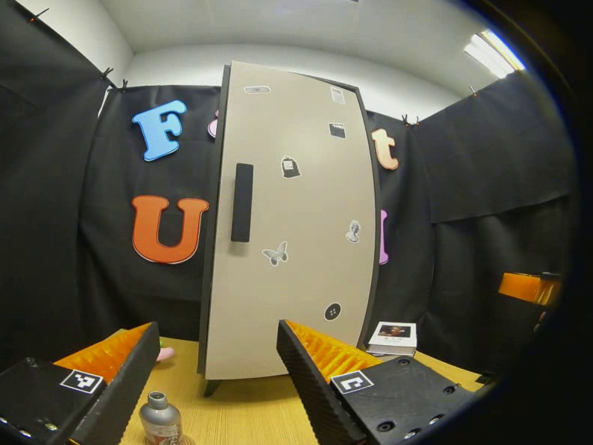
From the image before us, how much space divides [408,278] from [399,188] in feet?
1.590

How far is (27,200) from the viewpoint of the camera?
1.282 feet

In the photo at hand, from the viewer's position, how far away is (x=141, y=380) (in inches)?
3.02

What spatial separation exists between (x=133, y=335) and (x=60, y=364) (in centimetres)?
5.3

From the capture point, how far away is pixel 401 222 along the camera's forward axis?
108.8cm

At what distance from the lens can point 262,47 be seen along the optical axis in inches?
50.38

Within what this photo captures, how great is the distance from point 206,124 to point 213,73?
67.4 centimetres

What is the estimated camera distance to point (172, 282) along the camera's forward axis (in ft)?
2.468

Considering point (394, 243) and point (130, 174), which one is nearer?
point (130, 174)

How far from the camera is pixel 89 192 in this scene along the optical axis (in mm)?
668

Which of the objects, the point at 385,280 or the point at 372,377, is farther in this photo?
the point at 385,280

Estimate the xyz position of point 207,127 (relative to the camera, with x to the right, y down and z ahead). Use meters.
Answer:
(-0.373, -0.487, 0.934)

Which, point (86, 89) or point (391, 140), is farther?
point (391, 140)

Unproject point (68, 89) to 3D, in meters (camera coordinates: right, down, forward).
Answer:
(-0.842, -0.640, 0.469)

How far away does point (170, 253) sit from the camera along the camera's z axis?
0.766 m

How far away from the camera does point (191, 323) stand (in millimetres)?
756

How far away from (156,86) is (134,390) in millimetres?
1352
